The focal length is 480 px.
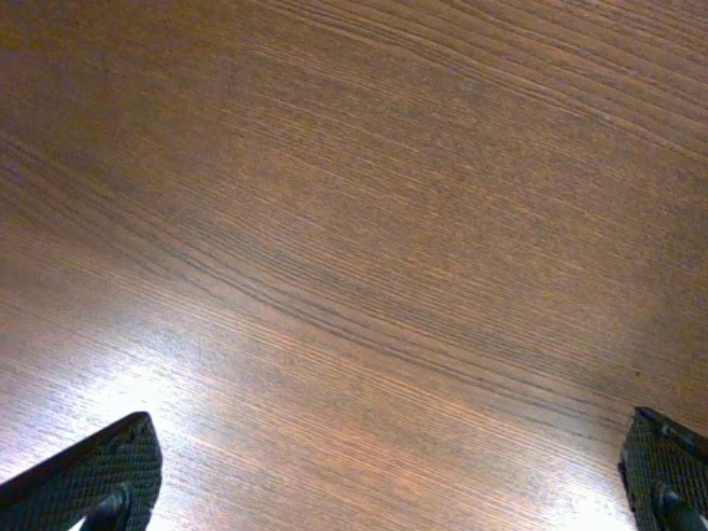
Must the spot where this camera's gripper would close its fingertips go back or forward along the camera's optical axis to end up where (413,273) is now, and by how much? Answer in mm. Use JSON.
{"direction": "forward", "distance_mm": 181}

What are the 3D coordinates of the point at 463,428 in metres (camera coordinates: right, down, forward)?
(0.068, 0.100, 0.288)

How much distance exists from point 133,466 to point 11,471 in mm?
365

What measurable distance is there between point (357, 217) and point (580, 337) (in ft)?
0.475

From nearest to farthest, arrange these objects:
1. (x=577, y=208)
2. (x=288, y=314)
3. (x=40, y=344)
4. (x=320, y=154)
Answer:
(x=577, y=208), (x=320, y=154), (x=288, y=314), (x=40, y=344)

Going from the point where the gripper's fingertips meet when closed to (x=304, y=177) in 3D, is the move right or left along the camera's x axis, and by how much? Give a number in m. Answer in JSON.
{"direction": "left", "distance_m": 0.035}

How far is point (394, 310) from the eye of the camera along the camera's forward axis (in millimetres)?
283

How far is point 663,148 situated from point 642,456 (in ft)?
0.690

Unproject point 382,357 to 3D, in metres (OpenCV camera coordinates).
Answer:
(0.018, 0.056, 0.290)

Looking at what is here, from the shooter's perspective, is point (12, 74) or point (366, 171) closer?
point (366, 171)

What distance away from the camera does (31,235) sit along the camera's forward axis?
1.067ft

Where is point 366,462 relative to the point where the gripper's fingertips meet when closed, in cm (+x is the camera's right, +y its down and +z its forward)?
(0.1, 9.2, 21.1)

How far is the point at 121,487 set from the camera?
85 millimetres

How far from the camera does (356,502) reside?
0.313 metres

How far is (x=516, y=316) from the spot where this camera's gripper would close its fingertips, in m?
0.194

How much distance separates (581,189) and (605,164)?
0.69 inches

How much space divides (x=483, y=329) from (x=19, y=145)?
0.306m

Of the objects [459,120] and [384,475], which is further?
[384,475]

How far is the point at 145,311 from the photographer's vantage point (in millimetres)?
318

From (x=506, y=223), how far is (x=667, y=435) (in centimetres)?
19.4

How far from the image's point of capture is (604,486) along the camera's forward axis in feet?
0.904

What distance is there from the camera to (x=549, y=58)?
0.240 m

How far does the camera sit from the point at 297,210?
284mm

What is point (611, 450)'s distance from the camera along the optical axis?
0.888ft

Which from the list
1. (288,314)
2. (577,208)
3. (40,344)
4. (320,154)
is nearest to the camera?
(577,208)

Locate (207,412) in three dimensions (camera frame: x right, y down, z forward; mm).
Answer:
(-96, 96, 323)

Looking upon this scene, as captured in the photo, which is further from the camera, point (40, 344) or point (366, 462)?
point (40, 344)
